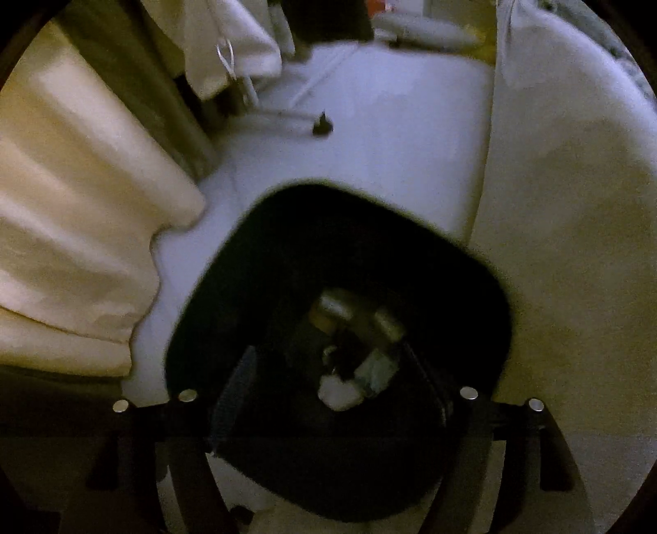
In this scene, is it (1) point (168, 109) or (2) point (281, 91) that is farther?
(2) point (281, 91)

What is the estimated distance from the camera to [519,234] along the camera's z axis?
0.186m

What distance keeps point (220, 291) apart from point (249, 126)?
0.603 metres

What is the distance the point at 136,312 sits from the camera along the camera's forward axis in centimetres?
47.0

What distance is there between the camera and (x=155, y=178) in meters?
0.373

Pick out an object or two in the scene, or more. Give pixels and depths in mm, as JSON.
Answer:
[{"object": "black bin", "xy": [230, 296], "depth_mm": 210}]

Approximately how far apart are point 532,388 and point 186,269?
60.4 centimetres

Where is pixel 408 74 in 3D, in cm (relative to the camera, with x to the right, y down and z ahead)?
(26.1, -66.2, 59.9)

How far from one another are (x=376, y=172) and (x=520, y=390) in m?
0.492

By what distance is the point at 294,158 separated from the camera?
1.770 ft

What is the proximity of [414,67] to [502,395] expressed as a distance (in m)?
0.953

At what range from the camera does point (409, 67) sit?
0.611 meters

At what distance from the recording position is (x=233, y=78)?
0.238 meters

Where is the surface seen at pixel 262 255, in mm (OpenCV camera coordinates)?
(-60, -19, 221)

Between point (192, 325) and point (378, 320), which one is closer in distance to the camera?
point (192, 325)

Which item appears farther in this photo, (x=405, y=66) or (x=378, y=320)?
(x=405, y=66)

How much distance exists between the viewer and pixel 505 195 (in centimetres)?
25.3

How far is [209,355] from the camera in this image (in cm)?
20.4
